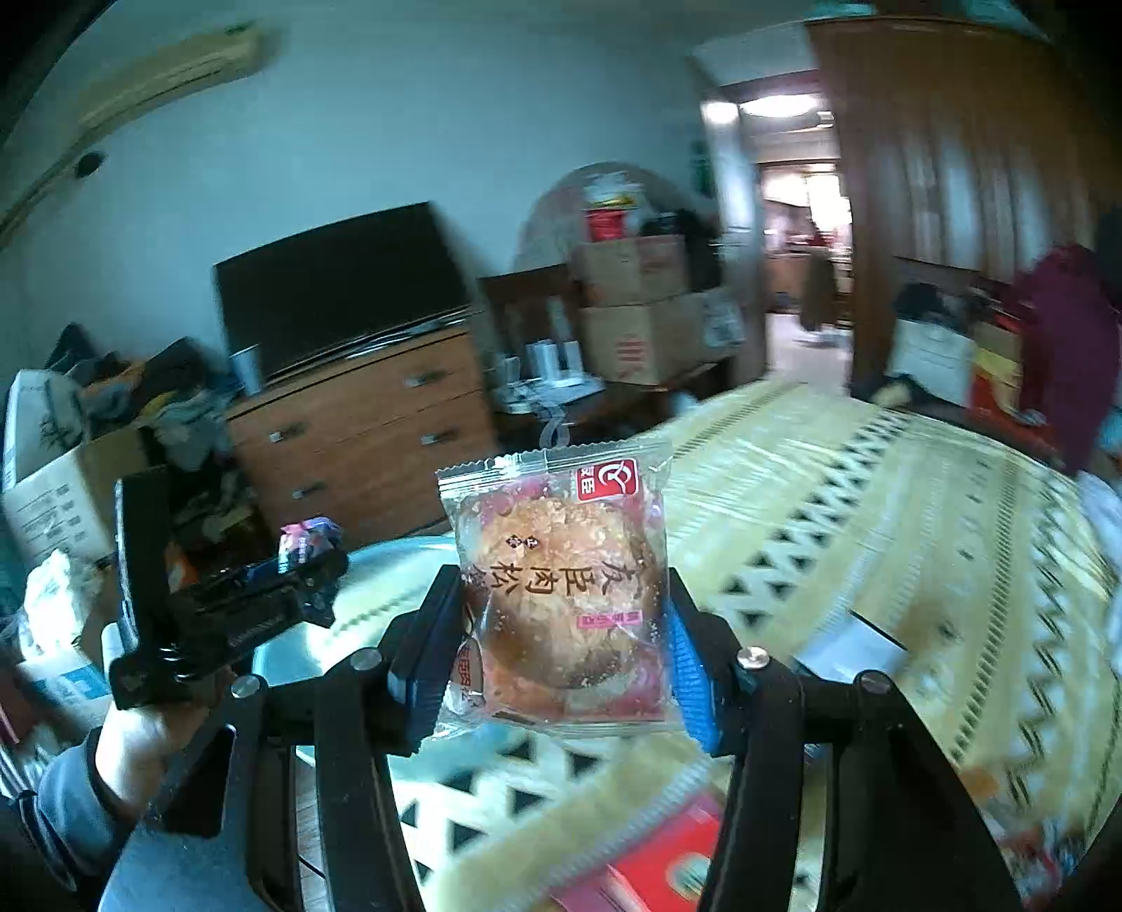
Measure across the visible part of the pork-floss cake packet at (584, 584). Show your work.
Actual size ≈ 5.0 cm
Opposite edges: (466, 587), (664, 583)
Size in pixels = √((664 - 466)² + (587 - 583)²) = 198 px
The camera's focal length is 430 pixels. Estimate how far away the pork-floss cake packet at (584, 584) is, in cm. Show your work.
Depth = focal length × actual size / size in pixels = 430 × 5.0 / 198 = 10.9 cm
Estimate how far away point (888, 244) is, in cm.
125.4
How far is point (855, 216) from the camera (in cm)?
132.2
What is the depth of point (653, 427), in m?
1.683
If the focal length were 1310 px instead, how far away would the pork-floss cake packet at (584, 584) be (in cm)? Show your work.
Depth = focal length × actual size / size in pixels = 1310 × 5.0 / 198 = 33.1 cm
